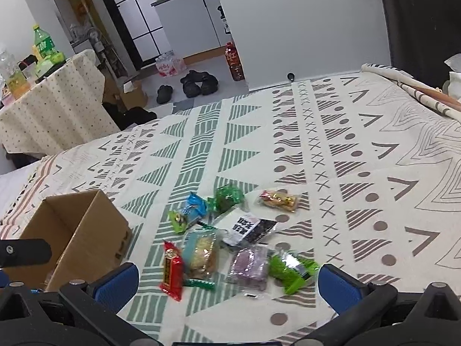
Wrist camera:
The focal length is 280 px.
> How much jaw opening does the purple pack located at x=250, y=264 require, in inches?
Approximately 1.5 in
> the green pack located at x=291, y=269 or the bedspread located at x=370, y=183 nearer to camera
The green pack
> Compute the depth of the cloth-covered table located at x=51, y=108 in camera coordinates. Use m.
Approximately 0.870 m
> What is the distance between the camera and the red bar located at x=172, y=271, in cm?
Approximately 30.4 cm
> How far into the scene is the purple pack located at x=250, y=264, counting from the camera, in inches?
Approximately 11.2 in
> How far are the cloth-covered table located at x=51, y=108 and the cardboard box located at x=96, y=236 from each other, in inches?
Approximately 32.4 in
